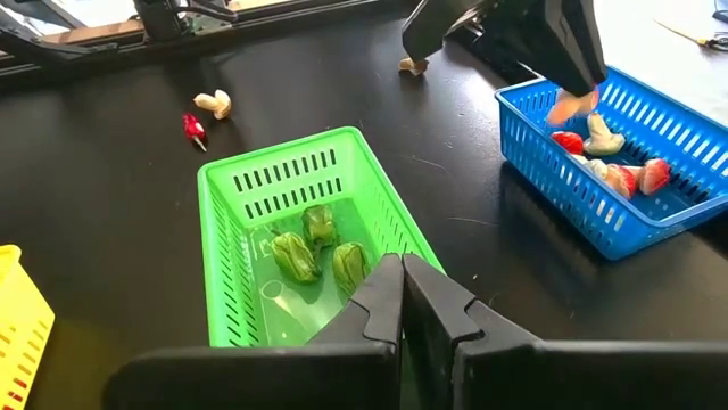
What's the difference between how far the spot at pixel column 493, row 152 is and how far the spot at pixel column 250, row 303 is from the camera?
Approx. 10.5 cm.
what is distance of the spot at pixel column 580, row 171 to the camera
Approx. 23.4 cm.
Does the spot at pixel column 156, row 304 or the spot at pixel column 17, row 75 sit farther from the camera?
The spot at pixel column 17, row 75.
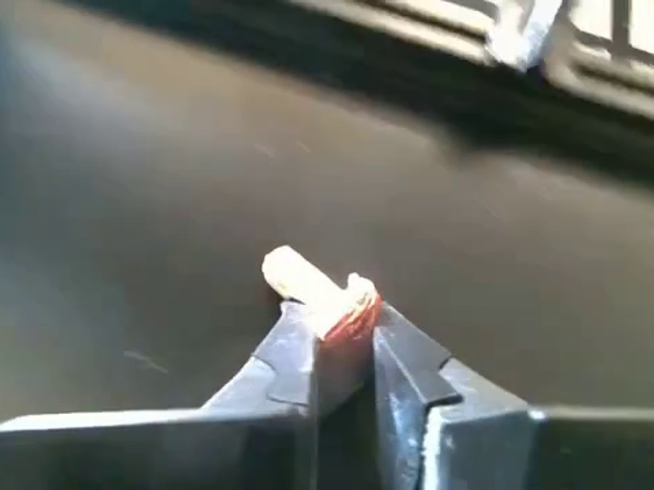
What's the difference between how far the spot at pixel column 251, row 57 is and how far the spot at pixel column 444, row 398 is from the camera?
Approx. 9.0 cm.
what is distance of the spot at pixel column 371, row 56 to the camera
Approx. 15.3 cm.
Does the spot at pixel column 409, row 389 or the spot at pixel column 289, row 56 sit farther from the camera?
The spot at pixel column 289, row 56.
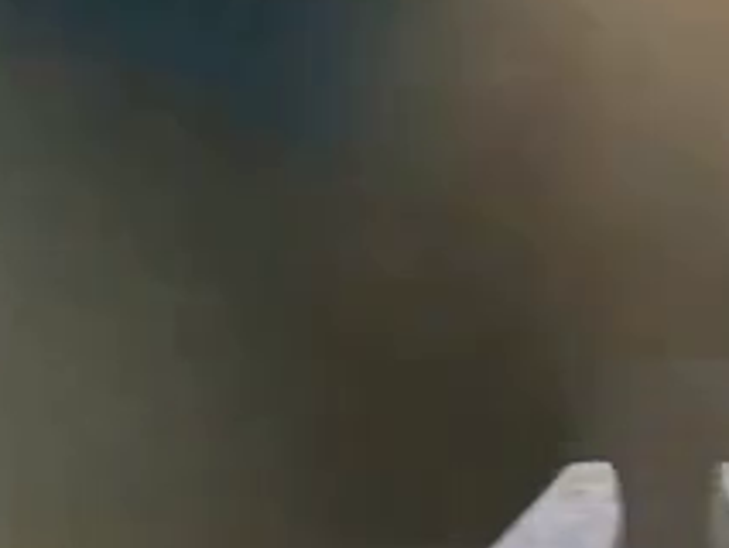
what is distance of the spot at pixel column 100, row 460 to the camera
Approx. 18.5 cm.
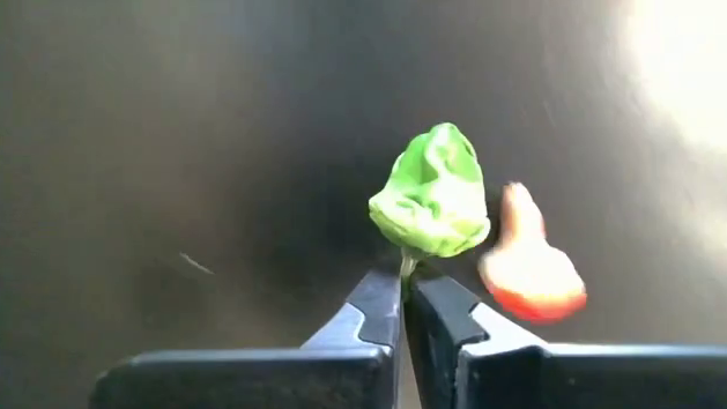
what is distance of the spot at pixel column 409, row 162 to the camera
Approx. 10.3 cm.
